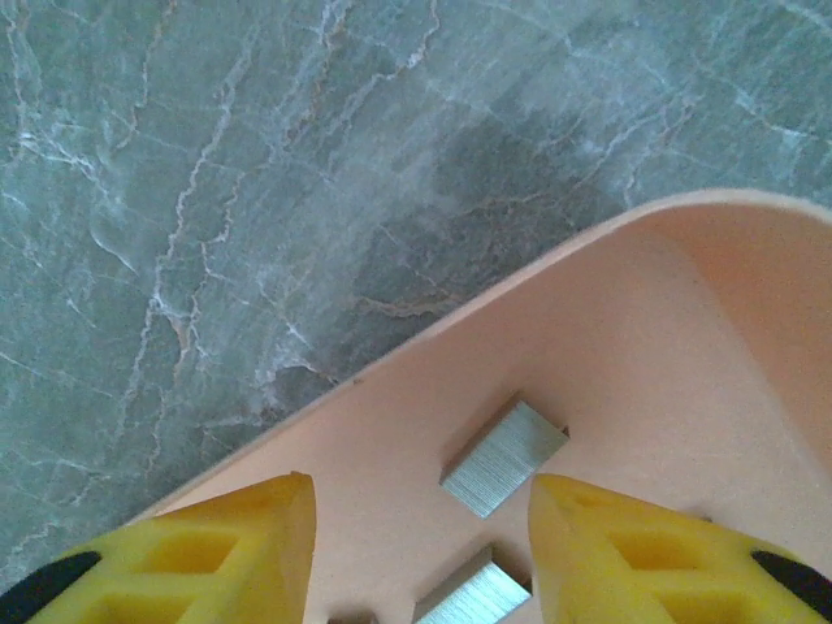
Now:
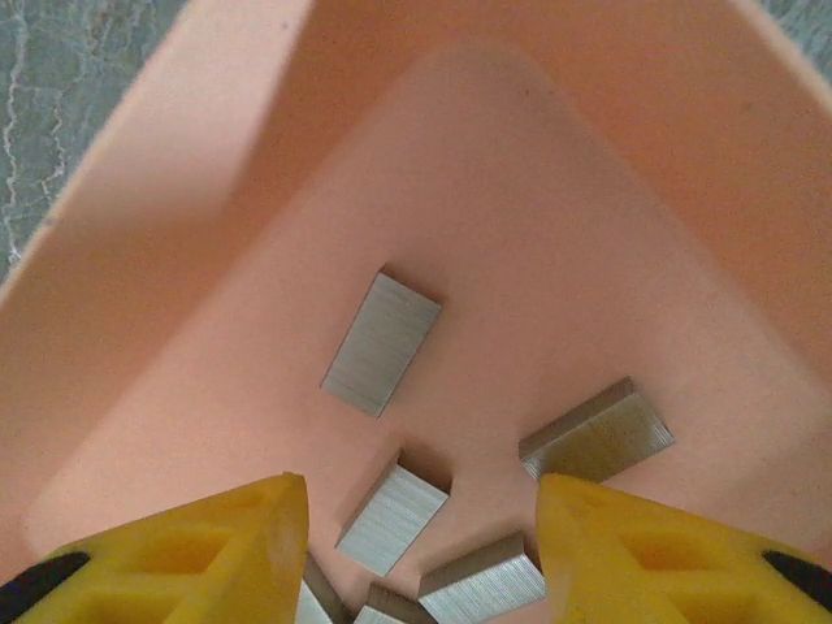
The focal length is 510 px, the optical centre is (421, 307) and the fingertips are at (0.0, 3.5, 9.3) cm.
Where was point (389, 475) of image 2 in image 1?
[481, 568]
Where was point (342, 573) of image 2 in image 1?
out of view
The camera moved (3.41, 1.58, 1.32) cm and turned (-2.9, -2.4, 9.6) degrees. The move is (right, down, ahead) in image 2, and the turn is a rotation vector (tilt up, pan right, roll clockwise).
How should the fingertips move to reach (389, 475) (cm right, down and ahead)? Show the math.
Match in image 1: (481, 568)
Lens distortion: small
With the camera's turn undone = (481, 568) rotated by (2.9, 2.4, -9.6) degrees = (541, 523)
Disparity in x = 541 - 389 = 152 px
Pixels from centre = 541 - 421 = 120 px
Depth = (focal length * move right - pixels from centre * move ahead) / disparity = (510 * 3.41 - 120 * 1.32) / 152 = (1739.1 - 158.4) / 152 = 1580.7 / 152 = 10.4 cm
Right of the camera = (x - centre x) * depth / focal length = (389 - 421) * 10.4 / 510 = -0.7 cm
Down from the camera = (y - centre y) * depth / focal length = (475 - 307) * 10.4 / 510 = 3.4 cm
From the fingertips = (right, down, depth) - fingertips = (-0.7, 3.4, 10.4) - (0.0, 3.5, 9.3) = (-0.7, -0.1, 1.1) cm
Between the fingers? maybe
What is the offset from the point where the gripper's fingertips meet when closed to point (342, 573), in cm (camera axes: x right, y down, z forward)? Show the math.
Match in image 1: out of view, so can't triangulate
Depth: about 11.9 cm
Right of the camera = (x - centre x) * depth / focal length = (342 - 421) * 11.9 / 510 = -1.8 cm
Down from the camera = (y - centre y) * depth / focal length = (573 - 307) * 11.9 / 510 = 6.2 cm
From the fingertips = (right, down, depth) - fingertips = (-1.8, 6.2, 11.9) - (0.0, 3.5, 9.3) = (-1.8, 2.7, 2.6) cm
Between the fingers? no
